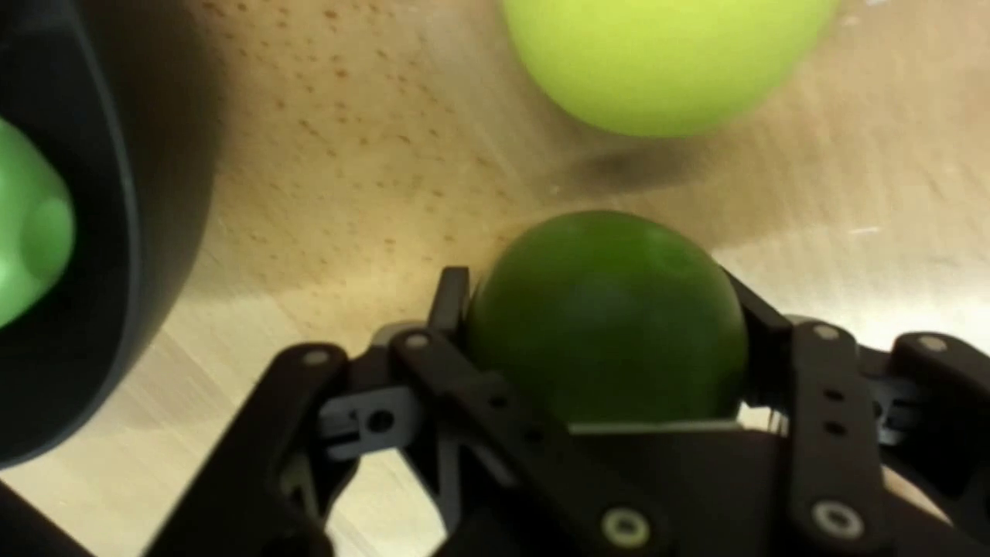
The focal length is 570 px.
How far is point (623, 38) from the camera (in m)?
0.091
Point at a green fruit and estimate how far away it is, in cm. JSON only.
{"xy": [606, 323], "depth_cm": 11.8}
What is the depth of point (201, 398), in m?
0.206
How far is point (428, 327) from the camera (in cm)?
12.1
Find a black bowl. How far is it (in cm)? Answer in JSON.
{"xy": [108, 91], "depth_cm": 8.6}
